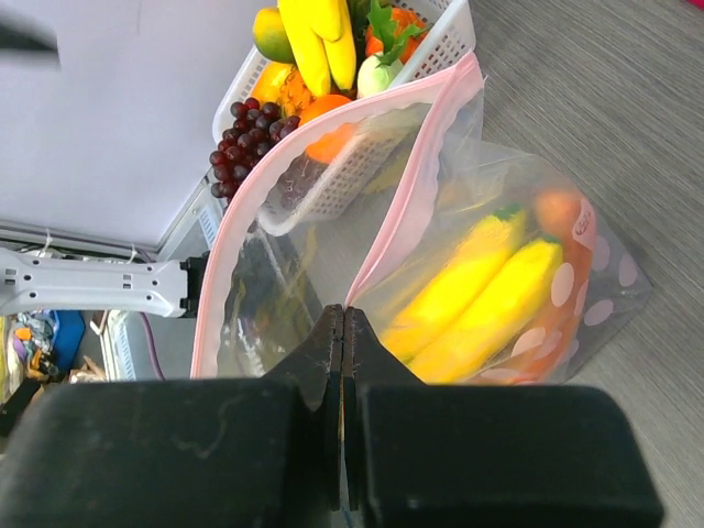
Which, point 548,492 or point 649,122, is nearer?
point 548,492

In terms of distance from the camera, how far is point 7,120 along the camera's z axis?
1.933 feet

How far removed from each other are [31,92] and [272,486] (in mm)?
734

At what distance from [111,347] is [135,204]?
0.373m

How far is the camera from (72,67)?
22.62 inches

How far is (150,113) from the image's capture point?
0.672 metres

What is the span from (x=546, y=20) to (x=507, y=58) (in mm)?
49

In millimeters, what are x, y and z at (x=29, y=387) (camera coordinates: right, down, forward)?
(-2089, 799, 2742)

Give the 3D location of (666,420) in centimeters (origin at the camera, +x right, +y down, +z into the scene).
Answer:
(24.4, 12.3, 33.3)

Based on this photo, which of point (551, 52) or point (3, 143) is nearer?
point (551, 52)

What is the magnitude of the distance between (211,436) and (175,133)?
77.8cm

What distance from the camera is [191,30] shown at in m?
0.604

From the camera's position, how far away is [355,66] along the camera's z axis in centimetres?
48.1

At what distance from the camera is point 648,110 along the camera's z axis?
36.9 centimetres

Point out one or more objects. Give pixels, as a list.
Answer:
- narrow pale pink zipper strip (413, 182)

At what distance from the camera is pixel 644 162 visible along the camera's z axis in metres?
0.366

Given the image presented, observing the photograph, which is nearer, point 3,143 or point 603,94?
point 603,94

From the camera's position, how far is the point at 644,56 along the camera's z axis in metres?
0.376
